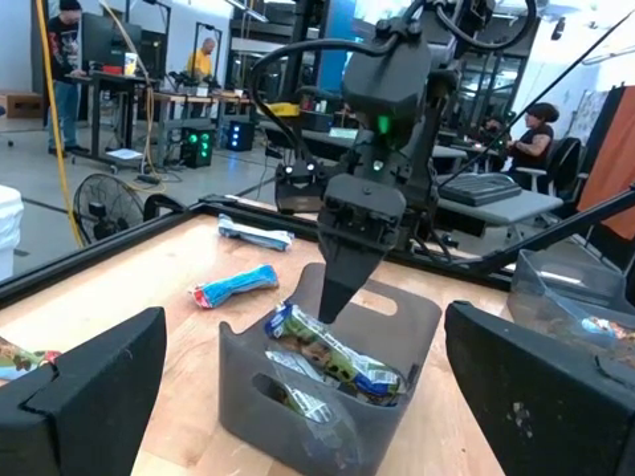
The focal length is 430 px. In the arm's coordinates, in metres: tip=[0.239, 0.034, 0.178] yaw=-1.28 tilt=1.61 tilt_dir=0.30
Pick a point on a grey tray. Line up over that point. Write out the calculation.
Grey tray: pixel (337, 448)
Going straight down, the gripper lands: below the picture
Gap right in the picture ~ 0.064 m
Gap up in the picture ~ 0.124 m
Picture right, in the arm's axes = (cos(yaw), sin(yaw)) = (cos(-1.28), sin(-1.28)) = (0.287, -0.958)
Picture up, in the arm's axes = (-sin(yaw), cos(yaw)) = (0.958, 0.287)
Move = gap right * picture right + gap up * picture up = 0.064 * (0.287, -0.958) + 0.124 * (0.958, 0.287) = (0.137, -0.026) m
Goal = tip + move = (0.239, 0.034) + (0.137, -0.026) = (0.376, 0.008) m
Distance to move = sqrt(0.137**2 + (-0.026)**2) = 0.139 m
Lined up to begin with (within 0.02 m)? 0.139 >= 0.02, so no
